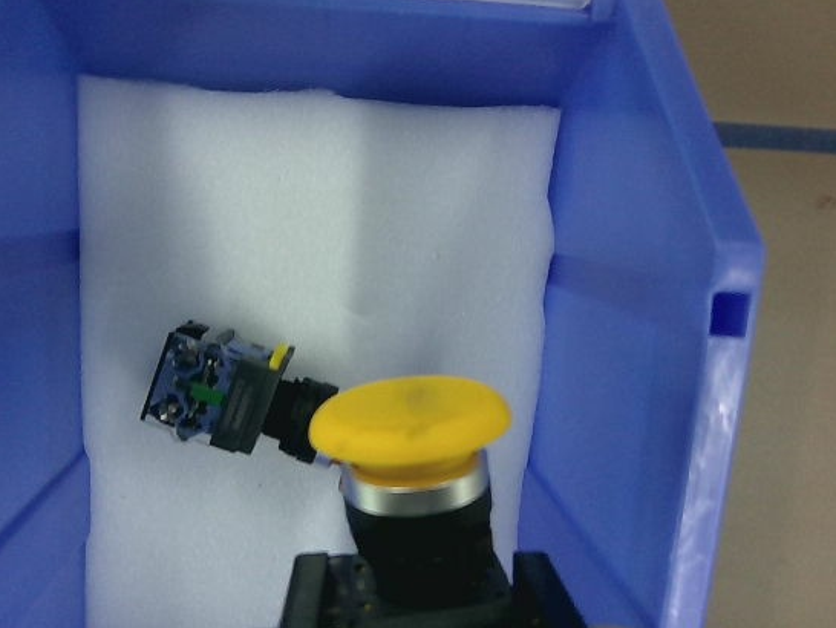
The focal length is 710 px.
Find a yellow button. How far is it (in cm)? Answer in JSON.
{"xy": [414, 432], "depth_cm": 14.5}
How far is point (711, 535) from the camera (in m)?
0.17
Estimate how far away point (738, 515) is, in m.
0.32
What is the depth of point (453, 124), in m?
0.25
